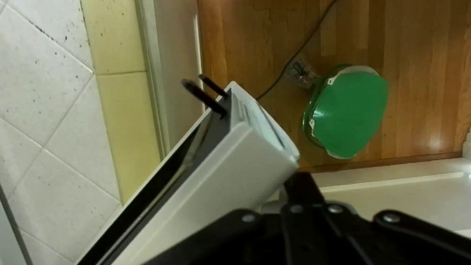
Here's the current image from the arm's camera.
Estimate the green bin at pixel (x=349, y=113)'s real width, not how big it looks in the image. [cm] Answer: roughly 22 cm
